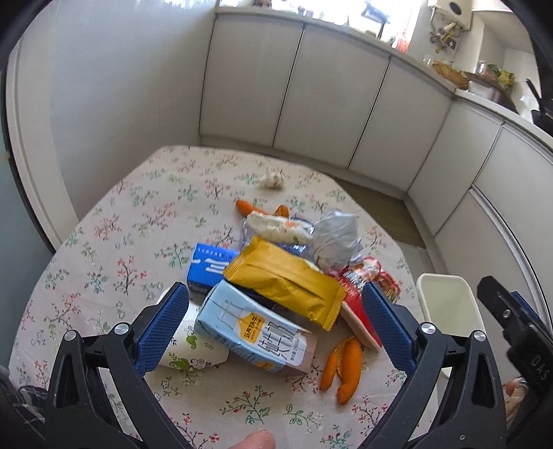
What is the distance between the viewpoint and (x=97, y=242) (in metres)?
0.253

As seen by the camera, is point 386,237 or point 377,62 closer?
point 386,237

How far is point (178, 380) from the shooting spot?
0.161 metres

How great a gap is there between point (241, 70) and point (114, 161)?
26.24 inches

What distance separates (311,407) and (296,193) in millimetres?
377

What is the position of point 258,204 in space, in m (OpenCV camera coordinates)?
(-0.032, -0.039, 0.382)

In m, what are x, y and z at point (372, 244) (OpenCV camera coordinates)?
(0.183, 0.036, 0.376)

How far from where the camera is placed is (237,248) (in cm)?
31.1

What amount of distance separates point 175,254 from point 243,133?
85.5 centimetres

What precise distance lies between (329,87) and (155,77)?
69.7 cm

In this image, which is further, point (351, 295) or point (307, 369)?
point (351, 295)

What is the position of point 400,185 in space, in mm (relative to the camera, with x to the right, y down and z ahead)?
(693, -228, 1037)

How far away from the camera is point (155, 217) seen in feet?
1.048

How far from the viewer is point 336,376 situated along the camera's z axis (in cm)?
19.4

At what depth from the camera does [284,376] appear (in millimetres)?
189

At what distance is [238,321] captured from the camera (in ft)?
0.586

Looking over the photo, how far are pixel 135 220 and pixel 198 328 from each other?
239mm

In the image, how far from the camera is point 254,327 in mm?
182

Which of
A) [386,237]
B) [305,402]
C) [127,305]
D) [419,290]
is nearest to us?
[305,402]

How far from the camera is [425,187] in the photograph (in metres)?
0.899

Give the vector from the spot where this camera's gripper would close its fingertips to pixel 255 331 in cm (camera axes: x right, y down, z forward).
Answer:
(-1.9, 6.3, 4.9)

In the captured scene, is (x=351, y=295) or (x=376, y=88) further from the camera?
(x=376, y=88)

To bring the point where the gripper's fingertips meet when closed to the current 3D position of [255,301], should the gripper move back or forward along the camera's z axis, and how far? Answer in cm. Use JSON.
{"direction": "forward", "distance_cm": 6.8}

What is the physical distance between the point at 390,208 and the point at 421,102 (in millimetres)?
590

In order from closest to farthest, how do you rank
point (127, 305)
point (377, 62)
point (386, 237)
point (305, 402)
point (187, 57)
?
point (305, 402)
point (127, 305)
point (386, 237)
point (187, 57)
point (377, 62)

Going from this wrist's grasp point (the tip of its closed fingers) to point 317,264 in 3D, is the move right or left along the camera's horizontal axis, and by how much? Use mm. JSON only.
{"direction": "right", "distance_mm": 50}

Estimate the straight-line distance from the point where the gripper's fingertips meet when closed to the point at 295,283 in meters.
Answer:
0.094
